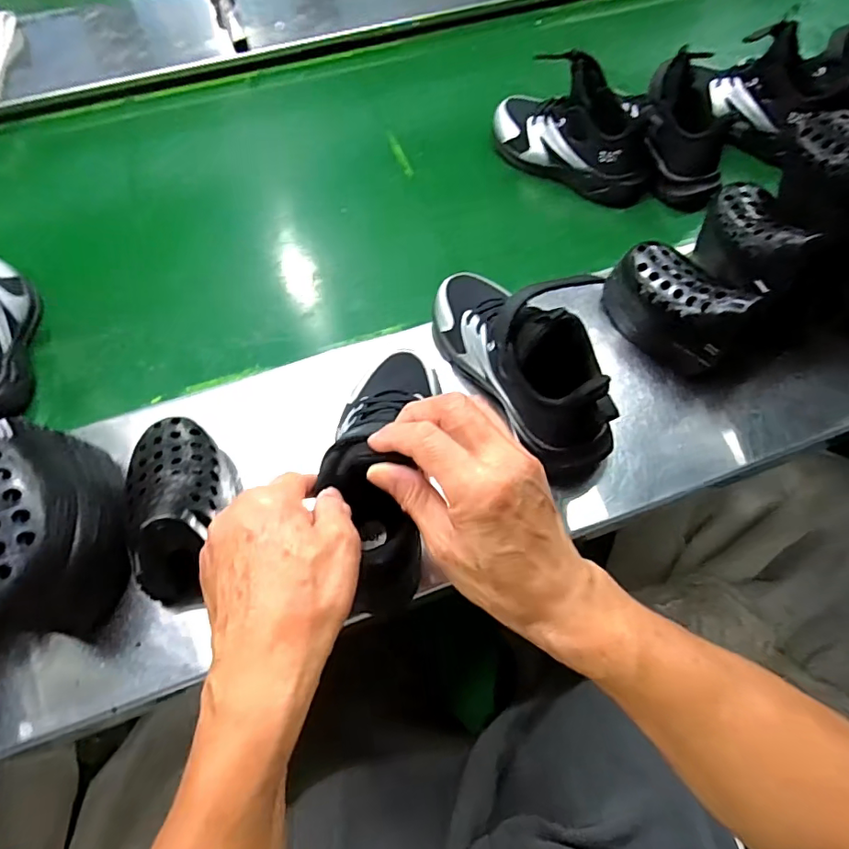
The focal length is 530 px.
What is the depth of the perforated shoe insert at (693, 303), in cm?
45.1
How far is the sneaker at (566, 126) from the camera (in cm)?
60.9
